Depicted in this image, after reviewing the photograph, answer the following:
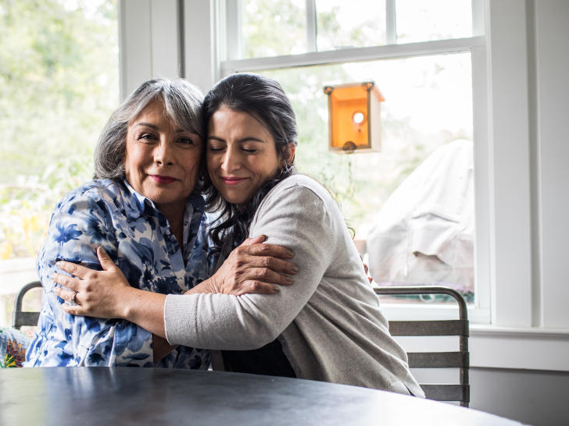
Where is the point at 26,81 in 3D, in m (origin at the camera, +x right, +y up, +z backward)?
(-1.31, 0.66, -2.75)

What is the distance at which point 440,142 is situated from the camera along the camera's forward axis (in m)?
2.10

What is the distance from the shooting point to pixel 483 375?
1937 millimetres

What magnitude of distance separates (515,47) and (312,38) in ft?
2.54

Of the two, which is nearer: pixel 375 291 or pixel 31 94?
pixel 375 291

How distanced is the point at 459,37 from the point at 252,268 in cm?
137

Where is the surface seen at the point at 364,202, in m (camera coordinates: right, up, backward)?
(0.32, 0.04, -2.19)

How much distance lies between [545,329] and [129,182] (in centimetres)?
145

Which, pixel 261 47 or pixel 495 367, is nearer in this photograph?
pixel 495 367

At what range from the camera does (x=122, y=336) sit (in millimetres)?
1202

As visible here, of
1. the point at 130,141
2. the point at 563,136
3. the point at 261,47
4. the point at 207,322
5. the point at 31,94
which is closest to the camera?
the point at 207,322

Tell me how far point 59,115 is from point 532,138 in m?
2.14

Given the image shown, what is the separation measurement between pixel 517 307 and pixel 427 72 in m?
0.94

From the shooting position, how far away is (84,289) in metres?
1.24

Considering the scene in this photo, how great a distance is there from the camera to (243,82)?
56.7 inches

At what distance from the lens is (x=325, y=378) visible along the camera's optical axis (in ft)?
4.08

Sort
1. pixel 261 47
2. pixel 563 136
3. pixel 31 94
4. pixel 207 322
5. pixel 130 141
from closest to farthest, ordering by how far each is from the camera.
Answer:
pixel 207 322 → pixel 130 141 → pixel 563 136 → pixel 261 47 → pixel 31 94

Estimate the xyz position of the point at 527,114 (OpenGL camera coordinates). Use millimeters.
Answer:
(841, 342, -1895)

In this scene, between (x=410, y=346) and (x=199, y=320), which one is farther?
(x=410, y=346)

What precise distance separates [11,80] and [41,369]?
219cm

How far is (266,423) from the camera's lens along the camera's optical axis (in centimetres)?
71

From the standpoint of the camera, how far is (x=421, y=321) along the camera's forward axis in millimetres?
1686

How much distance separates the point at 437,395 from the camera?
1694mm
